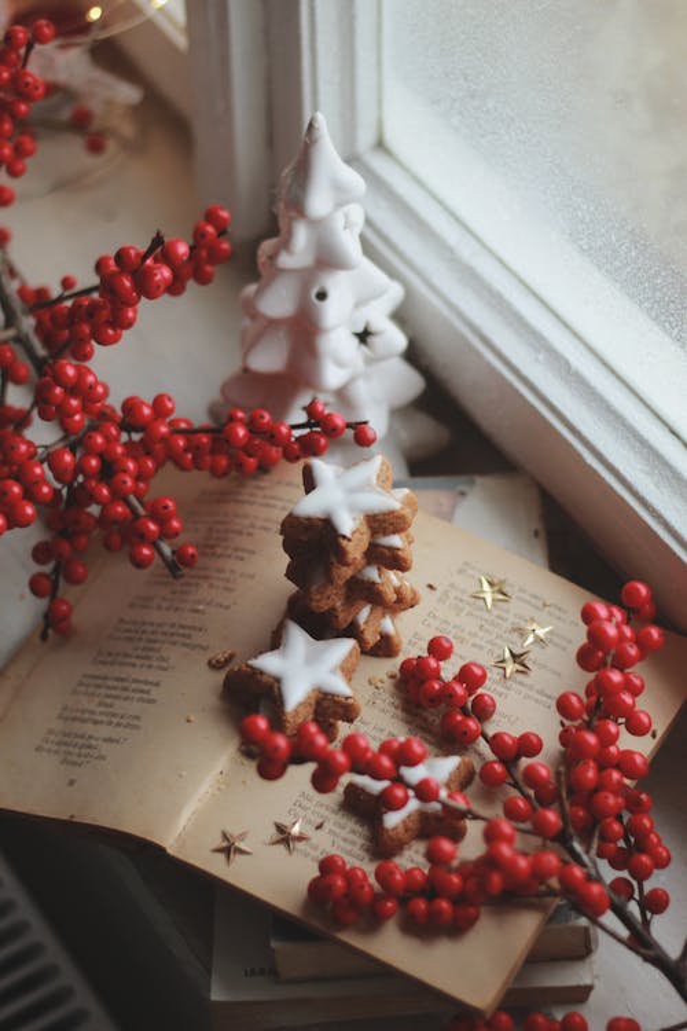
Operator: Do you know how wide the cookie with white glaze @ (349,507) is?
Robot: 5.2 cm
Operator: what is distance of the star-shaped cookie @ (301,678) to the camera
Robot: 74.9 cm
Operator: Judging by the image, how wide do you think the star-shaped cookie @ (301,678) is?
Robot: 5.0 cm
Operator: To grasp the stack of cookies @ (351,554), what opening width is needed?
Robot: 4.8 cm
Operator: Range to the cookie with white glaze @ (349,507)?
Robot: 72.7 cm
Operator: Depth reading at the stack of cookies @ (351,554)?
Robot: 72.2 cm
